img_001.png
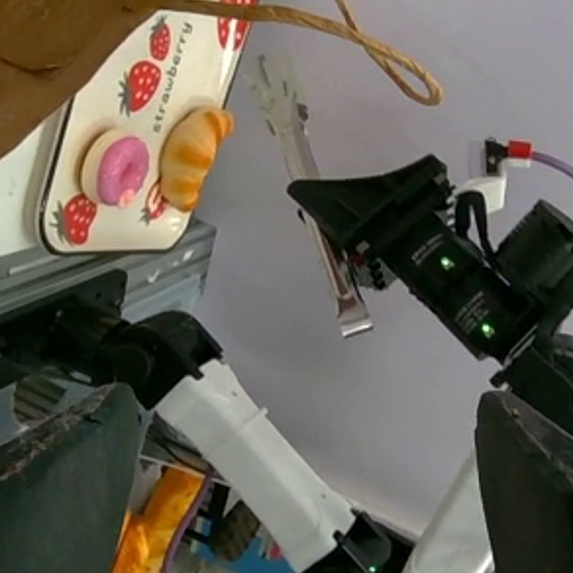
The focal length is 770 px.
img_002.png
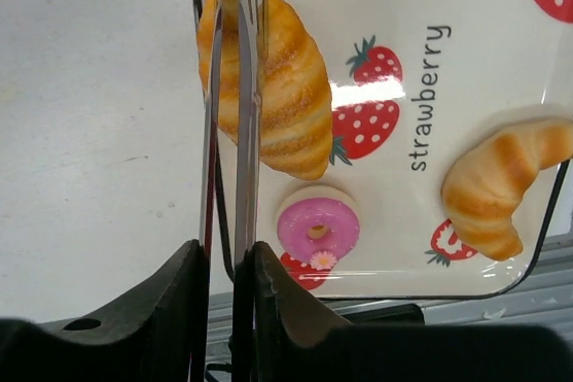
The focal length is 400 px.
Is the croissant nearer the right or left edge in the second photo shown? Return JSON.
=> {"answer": "right"}
